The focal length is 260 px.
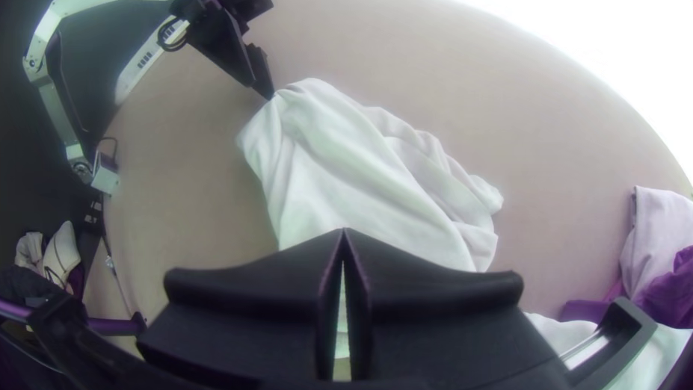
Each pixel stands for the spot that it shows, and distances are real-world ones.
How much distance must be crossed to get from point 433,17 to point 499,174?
24.7 centimetres

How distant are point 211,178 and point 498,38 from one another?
433 mm

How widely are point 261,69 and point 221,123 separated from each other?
0.397ft

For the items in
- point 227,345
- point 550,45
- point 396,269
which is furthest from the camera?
point 550,45

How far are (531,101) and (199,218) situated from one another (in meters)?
0.432

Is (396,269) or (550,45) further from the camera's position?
(550,45)

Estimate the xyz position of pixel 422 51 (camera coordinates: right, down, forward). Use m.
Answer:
(0.096, -0.179, 0.277)

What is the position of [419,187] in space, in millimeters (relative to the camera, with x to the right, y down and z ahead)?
(52, -5, 178)

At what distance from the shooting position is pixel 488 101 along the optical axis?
0.237m

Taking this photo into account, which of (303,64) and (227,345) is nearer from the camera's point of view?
(227,345)

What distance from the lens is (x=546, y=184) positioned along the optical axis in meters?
0.199

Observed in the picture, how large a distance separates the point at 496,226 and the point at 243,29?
1.158 ft

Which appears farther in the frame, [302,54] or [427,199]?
[302,54]

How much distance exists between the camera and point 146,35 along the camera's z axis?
671 mm

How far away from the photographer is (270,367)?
1.26 inches

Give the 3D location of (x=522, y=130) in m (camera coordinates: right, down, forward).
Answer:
(0.186, -0.063, 0.219)

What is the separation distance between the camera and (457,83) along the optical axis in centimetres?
25.3

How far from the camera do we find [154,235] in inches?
12.37

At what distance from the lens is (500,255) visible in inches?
7.78

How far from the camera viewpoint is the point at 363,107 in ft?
0.895

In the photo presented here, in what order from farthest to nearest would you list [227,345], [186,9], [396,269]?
[186,9] → [396,269] → [227,345]

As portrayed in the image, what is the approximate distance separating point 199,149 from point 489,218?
37.1 centimetres

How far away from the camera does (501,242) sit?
200 millimetres
